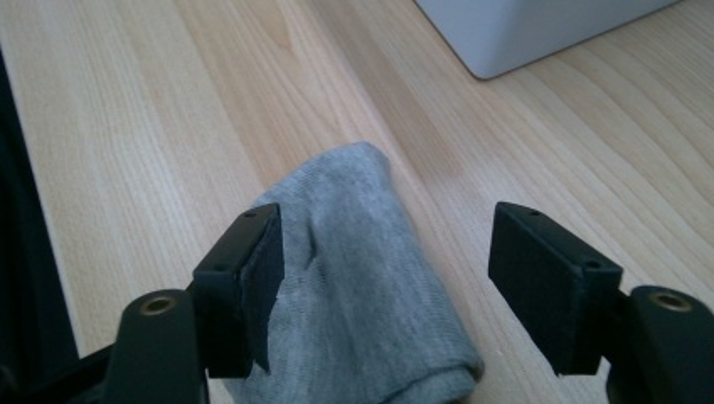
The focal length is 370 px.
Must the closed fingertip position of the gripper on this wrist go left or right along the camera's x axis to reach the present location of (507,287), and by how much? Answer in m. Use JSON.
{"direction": "right", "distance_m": 0.028}

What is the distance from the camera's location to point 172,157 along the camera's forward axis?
0.154m

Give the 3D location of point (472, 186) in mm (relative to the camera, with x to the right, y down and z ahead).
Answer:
(47, -6, 147)

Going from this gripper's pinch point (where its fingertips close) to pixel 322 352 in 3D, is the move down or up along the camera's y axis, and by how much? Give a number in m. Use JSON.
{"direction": "down", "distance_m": 0.037}

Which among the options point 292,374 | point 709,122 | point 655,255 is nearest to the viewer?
point 292,374

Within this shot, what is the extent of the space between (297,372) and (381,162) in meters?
0.082

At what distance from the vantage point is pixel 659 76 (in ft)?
0.542

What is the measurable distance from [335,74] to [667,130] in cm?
14.6

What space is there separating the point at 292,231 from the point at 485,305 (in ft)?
0.240

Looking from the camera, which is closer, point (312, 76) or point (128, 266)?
point (128, 266)

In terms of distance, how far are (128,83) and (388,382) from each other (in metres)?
0.170

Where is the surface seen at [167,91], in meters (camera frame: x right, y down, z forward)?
(-0.087, -0.050, 0.167)

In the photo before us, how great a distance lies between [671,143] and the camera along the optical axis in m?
0.152

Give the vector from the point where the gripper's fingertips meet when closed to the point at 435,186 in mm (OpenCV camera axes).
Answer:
(23, -13, 35)

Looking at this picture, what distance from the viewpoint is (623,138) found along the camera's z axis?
6.05 inches

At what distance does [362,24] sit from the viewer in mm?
180

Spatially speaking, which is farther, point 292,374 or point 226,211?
point 226,211

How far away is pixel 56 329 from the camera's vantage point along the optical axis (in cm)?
13.2

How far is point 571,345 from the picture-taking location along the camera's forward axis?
2.65 inches

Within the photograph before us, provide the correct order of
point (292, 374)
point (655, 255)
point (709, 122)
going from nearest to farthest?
point (292, 374)
point (655, 255)
point (709, 122)

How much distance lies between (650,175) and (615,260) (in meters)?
0.042

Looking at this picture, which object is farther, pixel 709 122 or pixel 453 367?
pixel 709 122

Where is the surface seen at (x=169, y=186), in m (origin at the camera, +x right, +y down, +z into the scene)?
(-0.077, -0.006, 0.149)

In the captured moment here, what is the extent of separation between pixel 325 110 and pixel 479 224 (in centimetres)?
8.1

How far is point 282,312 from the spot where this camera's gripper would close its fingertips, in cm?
4.2

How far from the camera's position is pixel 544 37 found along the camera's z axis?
15.3 centimetres

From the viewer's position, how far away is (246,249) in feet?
0.233
